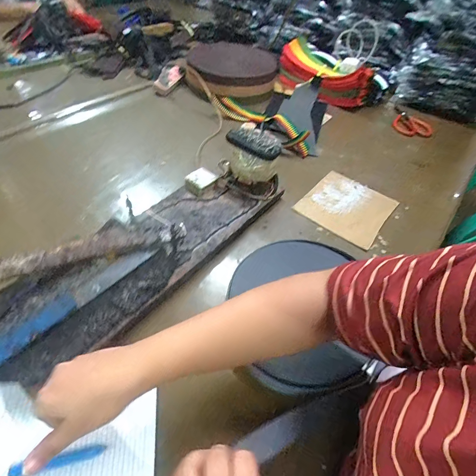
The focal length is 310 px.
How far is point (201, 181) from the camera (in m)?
0.58
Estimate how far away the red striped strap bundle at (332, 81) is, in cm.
98.4
